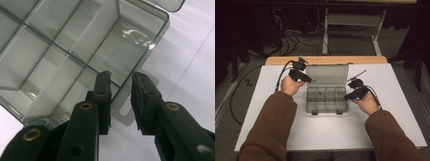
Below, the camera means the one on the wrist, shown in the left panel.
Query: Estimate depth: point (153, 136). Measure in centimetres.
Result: 13.3 cm.
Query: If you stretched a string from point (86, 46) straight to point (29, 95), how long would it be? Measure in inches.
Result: 3.3 in.
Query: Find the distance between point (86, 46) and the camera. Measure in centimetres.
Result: 12.9 cm.
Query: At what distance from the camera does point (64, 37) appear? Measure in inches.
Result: 6.2 in.
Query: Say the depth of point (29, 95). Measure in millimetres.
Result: 156 mm.
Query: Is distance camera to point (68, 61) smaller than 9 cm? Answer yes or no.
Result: No.
